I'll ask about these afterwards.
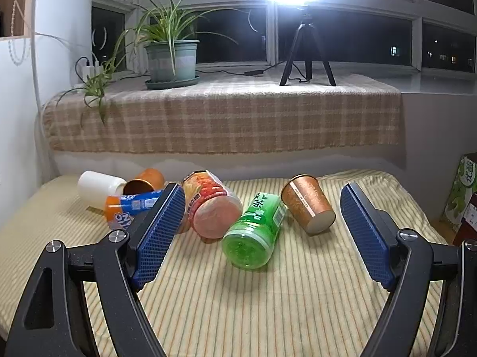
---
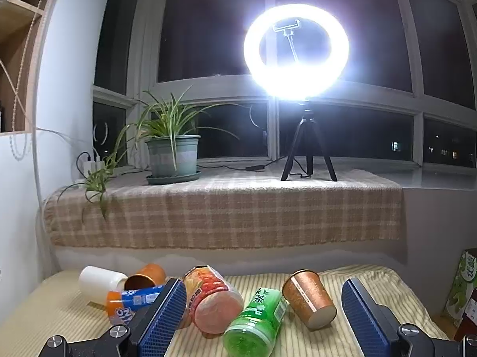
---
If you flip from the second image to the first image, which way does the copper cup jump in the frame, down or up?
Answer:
Up
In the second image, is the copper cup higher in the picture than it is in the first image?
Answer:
No
